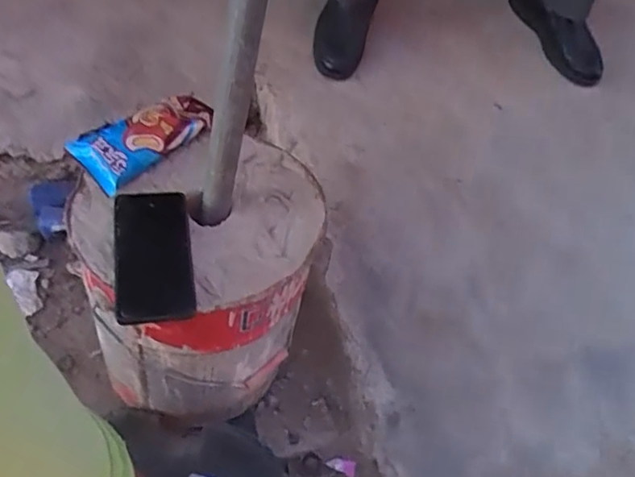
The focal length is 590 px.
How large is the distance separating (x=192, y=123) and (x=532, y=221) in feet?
2.084

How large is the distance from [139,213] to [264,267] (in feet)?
0.487

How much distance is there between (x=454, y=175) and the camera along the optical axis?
1092 mm

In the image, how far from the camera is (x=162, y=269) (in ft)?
1.959

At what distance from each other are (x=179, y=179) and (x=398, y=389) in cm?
45.1

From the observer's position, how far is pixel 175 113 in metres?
0.755

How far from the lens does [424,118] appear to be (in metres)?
1.062

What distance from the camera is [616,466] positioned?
0.899m

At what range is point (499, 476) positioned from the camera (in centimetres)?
86.6

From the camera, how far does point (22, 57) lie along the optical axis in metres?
1.093

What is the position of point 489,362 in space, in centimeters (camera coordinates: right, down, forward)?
(27.7, 19.9, 94.2)

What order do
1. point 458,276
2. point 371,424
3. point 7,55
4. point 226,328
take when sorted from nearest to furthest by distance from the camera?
point 226,328
point 371,424
point 458,276
point 7,55

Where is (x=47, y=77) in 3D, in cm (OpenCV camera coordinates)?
(-51.0, -30.4, 110.6)

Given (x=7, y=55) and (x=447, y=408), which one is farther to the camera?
(x=7, y=55)

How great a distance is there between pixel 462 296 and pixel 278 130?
1.565 feet

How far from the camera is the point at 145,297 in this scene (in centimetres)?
56.4

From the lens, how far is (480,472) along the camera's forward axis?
861mm

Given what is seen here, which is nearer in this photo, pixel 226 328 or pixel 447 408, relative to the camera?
pixel 226 328

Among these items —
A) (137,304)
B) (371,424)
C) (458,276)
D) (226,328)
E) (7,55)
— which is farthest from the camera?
(7,55)

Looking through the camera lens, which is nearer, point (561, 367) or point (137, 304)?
point (137, 304)

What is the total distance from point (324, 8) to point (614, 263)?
0.744 m

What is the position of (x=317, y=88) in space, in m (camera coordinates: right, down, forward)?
(0.001, -0.306, 1.192)

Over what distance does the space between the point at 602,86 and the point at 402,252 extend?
65.3cm
